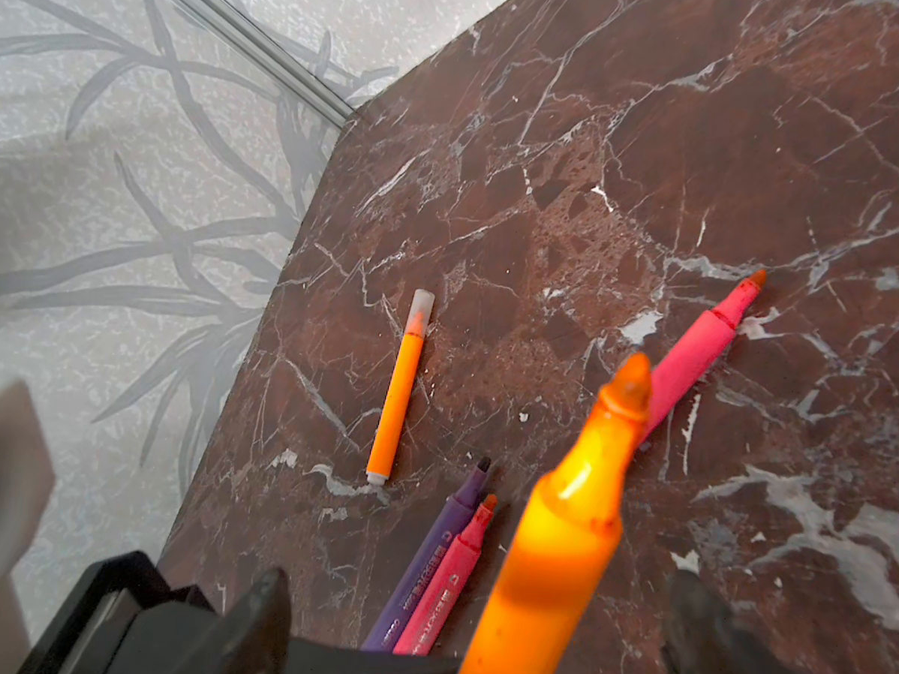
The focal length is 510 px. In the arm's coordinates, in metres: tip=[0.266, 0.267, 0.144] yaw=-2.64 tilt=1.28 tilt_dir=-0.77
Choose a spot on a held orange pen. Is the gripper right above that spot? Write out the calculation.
Held orange pen: pixel (547, 549)
Spot straight below the gripper: (476, 595)
Error right in the picture ~ 0.023 m
Error up in the picture ~ 0.002 m
Picture right, in the arm's axes = (cos(yaw), sin(yaw)) = (cos(-2.64), sin(-2.64)) = (-0.877, -0.481)
Picture up, in the arm's axes = (-sin(yaw), cos(yaw)) = (0.481, -0.877)
Move = error right * picture right + error up * picture up = 0.023 * (-0.877, -0.481) + 0.002 * (0.481, -0.877) = (-0.019, -0.013) m
Target = tip + move = (0.266, 0.267) + (-0.019, -0.013) = (0.247, 0.254) m
Length of the move = sqrt((-0.019)**2 + (-0.013)**2) = 0.023 m
Lined up (within 0.02 m)? 0.023 >= 0.02, so no
